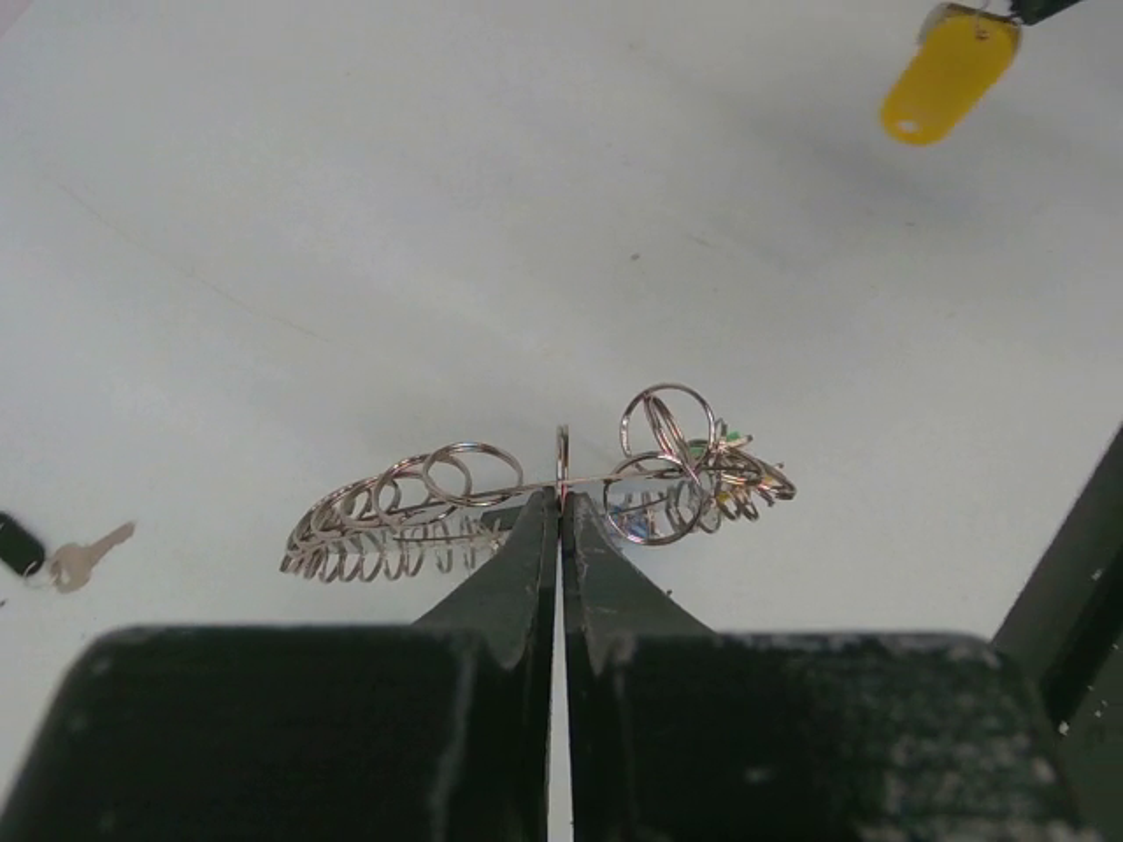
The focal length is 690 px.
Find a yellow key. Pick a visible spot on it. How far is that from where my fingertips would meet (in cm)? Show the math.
Where the fingertips would meet: pixel (558, 507), depth ≈ 14.9 cm
Yellow key: pixel (969, 48), depth ≈ 18.0 cm
Ahead = object depth − fingertip depth = 18.0 − 14.9 = 3.1 cm
Right of the fingertips ≈ 10.9 cm
Down from the fingertips ≈ -11.8 cm
Total distance = √(ahead² + right² + down²) = √(3.1² + 10.9² + (-11.8)²) = 16.4 cm
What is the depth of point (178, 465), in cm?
38.6
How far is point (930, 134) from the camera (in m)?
0.201
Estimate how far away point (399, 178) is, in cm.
40.6
